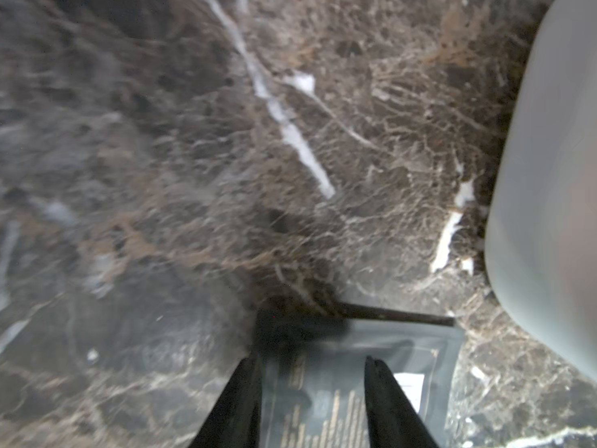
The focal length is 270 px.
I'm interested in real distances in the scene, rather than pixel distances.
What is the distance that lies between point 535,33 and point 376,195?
0.09m

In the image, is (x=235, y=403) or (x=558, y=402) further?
(x=558, y=402)

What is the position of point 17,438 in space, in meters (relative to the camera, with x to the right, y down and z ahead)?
(-0.106, 0.076, 0.113)

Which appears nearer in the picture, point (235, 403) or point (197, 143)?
point (235, 403)

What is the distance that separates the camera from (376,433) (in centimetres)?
8.8

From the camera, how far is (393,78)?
0.10m

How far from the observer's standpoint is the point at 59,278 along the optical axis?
4.21 inches

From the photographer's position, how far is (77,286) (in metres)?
0.11

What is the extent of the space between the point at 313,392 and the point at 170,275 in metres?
0.07

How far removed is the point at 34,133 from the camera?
10.1cm

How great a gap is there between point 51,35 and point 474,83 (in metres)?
0.16

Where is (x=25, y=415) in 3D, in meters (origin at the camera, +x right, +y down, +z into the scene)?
(-0.102, 0.068, 0.112)

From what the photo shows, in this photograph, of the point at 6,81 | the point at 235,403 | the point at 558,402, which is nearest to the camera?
the point at 235,403

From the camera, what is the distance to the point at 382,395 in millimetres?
77

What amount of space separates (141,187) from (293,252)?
6.0 cm

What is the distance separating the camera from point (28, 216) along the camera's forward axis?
0.10 meters

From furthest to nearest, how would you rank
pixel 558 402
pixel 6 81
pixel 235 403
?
pixel 558 402
pixel 6 81
pixel 235 403

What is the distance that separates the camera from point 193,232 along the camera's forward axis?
0.11 m

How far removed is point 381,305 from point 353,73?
0.09m

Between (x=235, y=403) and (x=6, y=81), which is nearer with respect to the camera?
(x=235, y=403)

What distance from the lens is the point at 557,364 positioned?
0.12 metres

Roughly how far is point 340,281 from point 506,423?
0.10 meters

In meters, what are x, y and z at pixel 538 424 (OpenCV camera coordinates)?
(0.114, 0.089, 0.121)
